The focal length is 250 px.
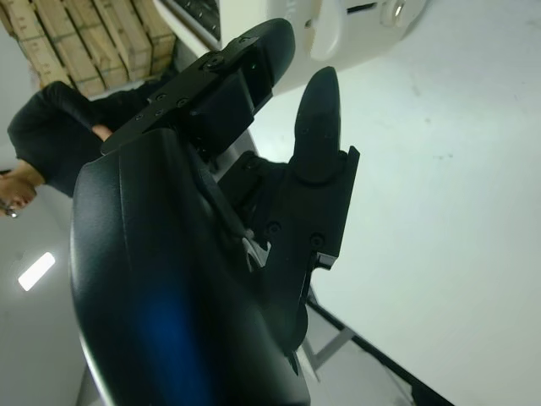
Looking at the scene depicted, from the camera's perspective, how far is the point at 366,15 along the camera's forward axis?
0.170m

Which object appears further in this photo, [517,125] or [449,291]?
[449,291]

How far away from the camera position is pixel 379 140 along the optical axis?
313 millimetres

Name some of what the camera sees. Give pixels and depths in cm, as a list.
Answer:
- lever (326,39): 15.1 cm

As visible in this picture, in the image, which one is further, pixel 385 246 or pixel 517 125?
pixel 385 246

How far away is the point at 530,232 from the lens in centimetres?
22.0

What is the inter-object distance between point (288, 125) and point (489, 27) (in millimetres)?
297

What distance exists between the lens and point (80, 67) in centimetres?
311.4

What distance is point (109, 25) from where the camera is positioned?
3046mm

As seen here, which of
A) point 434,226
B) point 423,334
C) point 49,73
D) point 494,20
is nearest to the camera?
point 494,20

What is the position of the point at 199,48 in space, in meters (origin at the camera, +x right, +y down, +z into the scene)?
(-0.056, -0.130, 0.220)

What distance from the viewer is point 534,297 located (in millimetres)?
241

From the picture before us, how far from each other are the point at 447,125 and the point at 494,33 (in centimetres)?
8.0

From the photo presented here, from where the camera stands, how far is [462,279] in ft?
1.007

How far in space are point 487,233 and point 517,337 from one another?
0.143m

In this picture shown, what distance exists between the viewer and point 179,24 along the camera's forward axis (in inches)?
9.32

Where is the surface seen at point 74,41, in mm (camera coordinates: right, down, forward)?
(-2302, -1890, 3001)

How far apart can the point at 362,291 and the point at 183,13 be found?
21.75 inches
